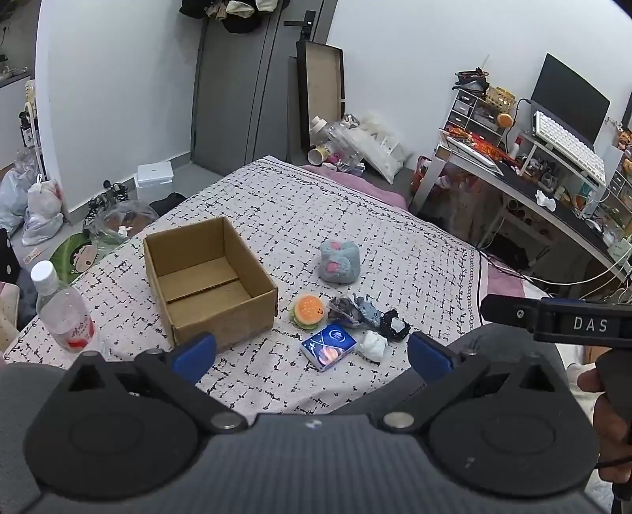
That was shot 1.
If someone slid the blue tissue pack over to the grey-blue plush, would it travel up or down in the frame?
up

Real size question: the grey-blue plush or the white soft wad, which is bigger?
grey-blue plush

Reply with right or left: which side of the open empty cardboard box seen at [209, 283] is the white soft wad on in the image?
right

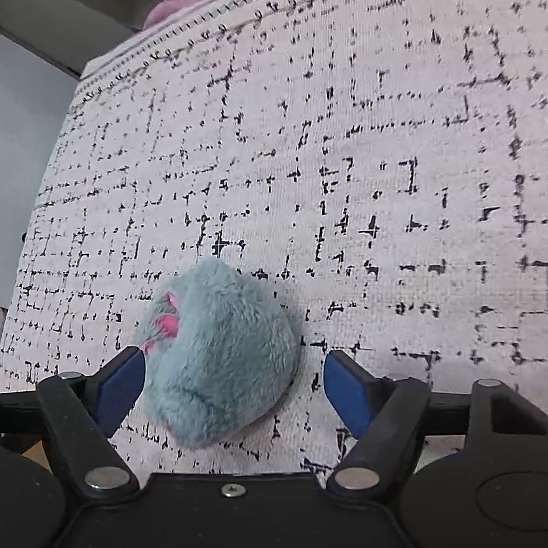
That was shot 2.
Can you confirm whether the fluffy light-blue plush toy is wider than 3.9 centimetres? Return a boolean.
true

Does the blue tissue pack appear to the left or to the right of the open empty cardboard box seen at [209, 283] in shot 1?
right

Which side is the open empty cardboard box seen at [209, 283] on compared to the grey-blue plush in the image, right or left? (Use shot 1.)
left

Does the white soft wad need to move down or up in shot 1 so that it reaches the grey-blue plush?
up

